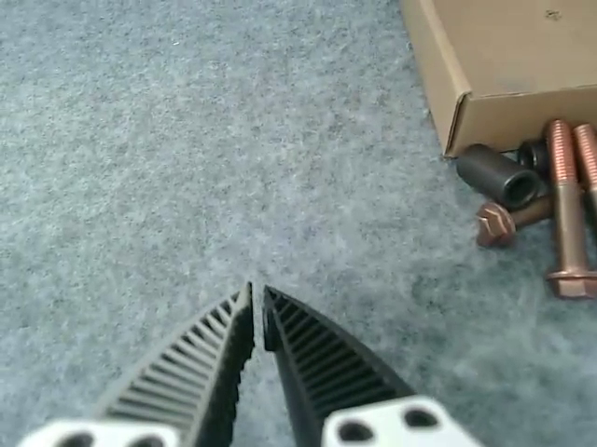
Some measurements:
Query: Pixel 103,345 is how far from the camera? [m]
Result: around 0.193 meters
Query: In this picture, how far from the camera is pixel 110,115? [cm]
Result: around 25.8 centimeters
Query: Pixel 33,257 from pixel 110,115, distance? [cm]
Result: around 9.5 centimeters
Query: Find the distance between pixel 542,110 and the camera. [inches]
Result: around 7.3 inches
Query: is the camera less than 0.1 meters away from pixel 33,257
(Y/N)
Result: N
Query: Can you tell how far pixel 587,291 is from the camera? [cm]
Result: around 16.0 centimeters
